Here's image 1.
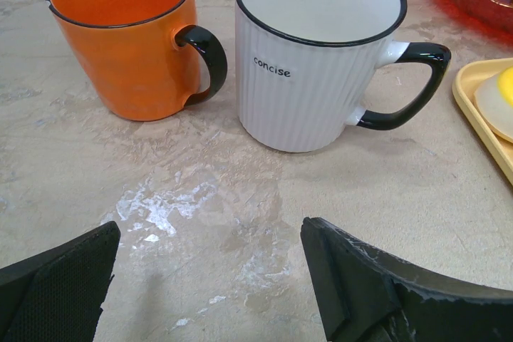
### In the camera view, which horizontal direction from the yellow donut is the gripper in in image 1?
left

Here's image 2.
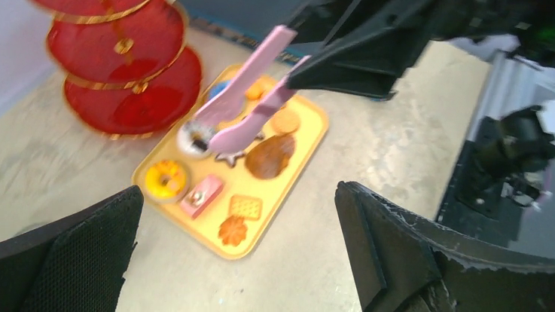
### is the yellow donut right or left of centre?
left

